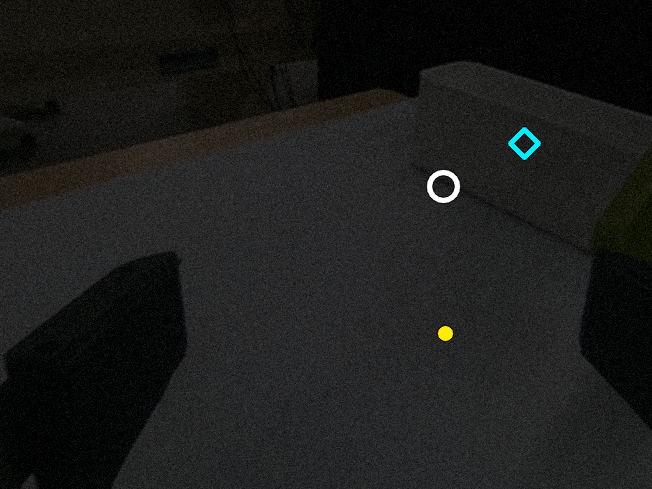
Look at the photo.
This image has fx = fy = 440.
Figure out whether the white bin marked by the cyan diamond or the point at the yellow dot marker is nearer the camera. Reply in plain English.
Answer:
For the point at the yellow dot marker versus the white bin marked by the cyan diamond, closer to the camera is the point at the yellow dot marker.
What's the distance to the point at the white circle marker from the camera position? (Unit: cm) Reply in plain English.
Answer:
The depth of the point at the white circle marker is 43.6 centimetres.
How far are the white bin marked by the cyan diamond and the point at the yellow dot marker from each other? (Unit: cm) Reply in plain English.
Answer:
From the white bin marked by the cyan diamond to the point at the yellow dot marker it is 18.4 centimetres.
